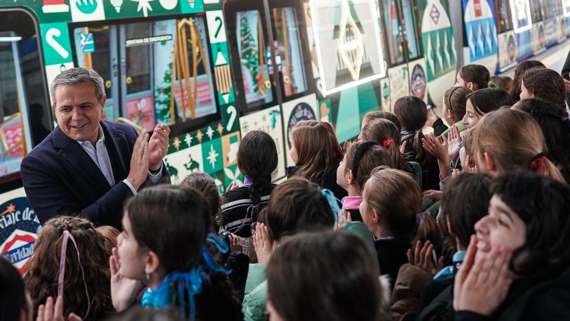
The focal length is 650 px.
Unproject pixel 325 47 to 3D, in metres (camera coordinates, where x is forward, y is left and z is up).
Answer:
(6.72, -0.42, 1.17)

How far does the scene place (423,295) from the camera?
6.57 feet

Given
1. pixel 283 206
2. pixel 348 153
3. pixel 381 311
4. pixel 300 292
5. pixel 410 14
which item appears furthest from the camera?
pixel 410 14

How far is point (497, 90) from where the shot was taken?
4281mm

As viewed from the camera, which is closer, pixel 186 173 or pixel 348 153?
pixel 348 153

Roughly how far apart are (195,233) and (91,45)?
248cm

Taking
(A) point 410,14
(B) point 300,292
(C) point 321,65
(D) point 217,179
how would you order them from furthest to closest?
(A) point 410,14 → (C) point 321,65 → (D) point 217,179 → (B) point 300,292

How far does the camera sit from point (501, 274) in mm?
1664

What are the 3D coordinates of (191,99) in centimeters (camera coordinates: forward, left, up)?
(480, 69, 45)

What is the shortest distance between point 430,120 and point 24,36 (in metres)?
4.34

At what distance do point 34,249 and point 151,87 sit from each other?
233cm

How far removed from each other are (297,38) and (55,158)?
377cm

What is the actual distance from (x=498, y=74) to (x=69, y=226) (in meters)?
11.2

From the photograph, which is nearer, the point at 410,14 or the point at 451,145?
the point at 451,145

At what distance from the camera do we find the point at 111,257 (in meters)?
2.07

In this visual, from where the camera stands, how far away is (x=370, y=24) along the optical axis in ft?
25.8

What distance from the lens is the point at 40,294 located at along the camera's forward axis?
215 cm

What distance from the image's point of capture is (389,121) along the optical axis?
158 inches

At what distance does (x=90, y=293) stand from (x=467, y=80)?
4.42 meters

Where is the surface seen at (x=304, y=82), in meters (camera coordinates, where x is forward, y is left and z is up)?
(6.27, -0.19, 0.75)

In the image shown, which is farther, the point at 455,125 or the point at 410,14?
the point at 410,14

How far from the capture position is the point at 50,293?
2.17m

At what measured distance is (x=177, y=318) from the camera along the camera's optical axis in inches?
43.5
